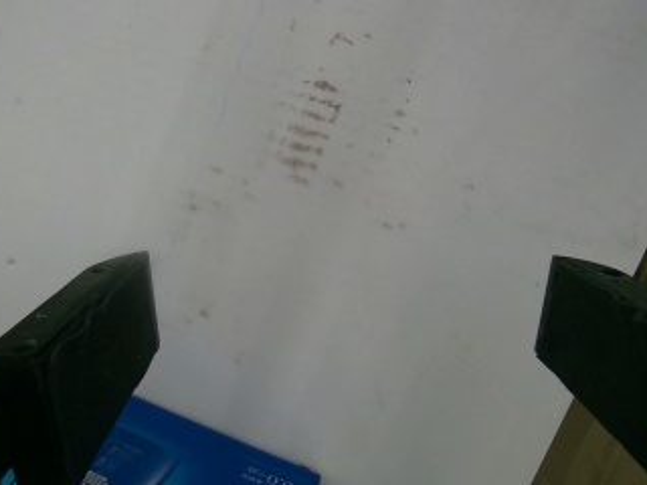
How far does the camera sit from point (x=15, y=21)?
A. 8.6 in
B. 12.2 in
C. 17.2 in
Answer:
B
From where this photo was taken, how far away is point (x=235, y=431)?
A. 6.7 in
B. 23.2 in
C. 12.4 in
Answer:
C
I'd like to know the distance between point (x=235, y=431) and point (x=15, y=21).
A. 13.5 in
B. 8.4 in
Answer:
A
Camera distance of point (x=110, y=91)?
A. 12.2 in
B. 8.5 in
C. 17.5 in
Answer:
A
